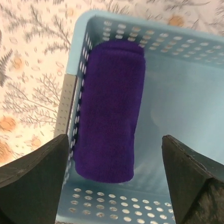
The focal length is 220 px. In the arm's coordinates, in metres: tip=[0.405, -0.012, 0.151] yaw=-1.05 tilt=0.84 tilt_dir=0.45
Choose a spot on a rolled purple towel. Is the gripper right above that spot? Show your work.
Rolled purple towel: at (109, 110)
Spot straight below the gripper: (109, 125)
Offset right in the image ≈ 0.001 m
Offset up in the image ≈ 0.016 m
Image right, in the arm's axes = (cos(yaw), sin(yaw)) = (cos(-1.05), sin(-1.05)) = (0.498, -0.867)
Image up, in the arm's axes = (-sin(yaw), cos(yaw)) = (0.867, 0.498)
Move = offset right × image right + offset up × image up = 0.001 × (0.498, -0.867) + 0.016 × (0.867, 0.498) = (0.014, 0.007) m
Goal = tip + move = (0.405, -0.012) + (0.014, 0.007) = (0.419, -0.005) m
Distance to move = √(0.014² + 0.007²) = 0.016 m
Lined up (within 0.02 m)? 0.016 < 0.02, so yes
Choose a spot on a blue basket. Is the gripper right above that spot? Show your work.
Blue basket: at (213, 55)
Spot straight below the gripper: (109, 125)
Offset right in the image ≈ 0.123 m
Offset up in the image ≈ 0.079 m
Image right, in the arm's axes = (cos(yaw), sin(yaw)) = (cos(-1.05), sin(-1.05)) = (0.498, -0.867)
Image up, in the arm's axes = (-sin(yaw), cos(yaw)) = (0.867, 0.498)
Move = offset right × image right + offset up × image up = 0.123 × (0.498, -0.867) + 0.079 × (0.867, 0.498) = (0.130, -0.067) m
Goal = tip + move = (0.405, -0.012) + (0.130, -0.067) = (0.535, -0.079) m
Distance to move = √(0.130² + (-0.067)²) = 0.146 m
Lined up (within 0.02 m)? 0.146 ≥ 0.02, so no
